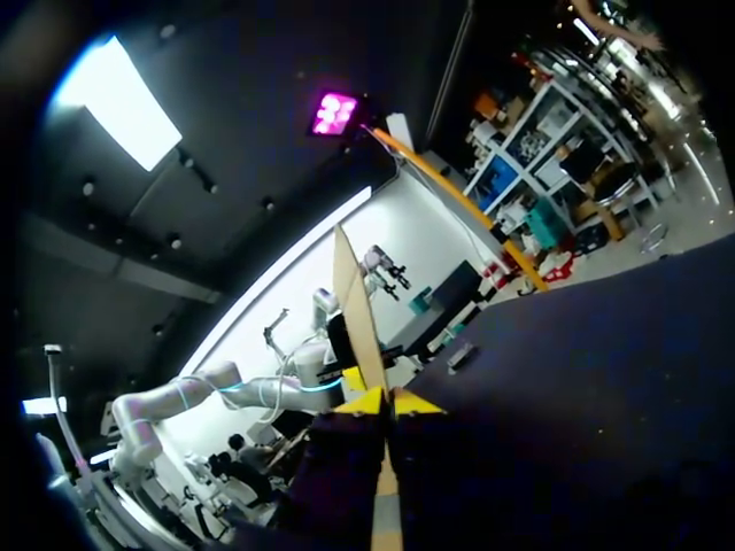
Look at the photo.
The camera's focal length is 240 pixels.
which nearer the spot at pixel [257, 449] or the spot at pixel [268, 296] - The spot at pixel [257, 449]
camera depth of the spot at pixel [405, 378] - 2.8 m
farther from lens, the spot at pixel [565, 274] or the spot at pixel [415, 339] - The spot at pixel [565, 274]
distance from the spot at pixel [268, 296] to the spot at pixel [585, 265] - 3.9 m
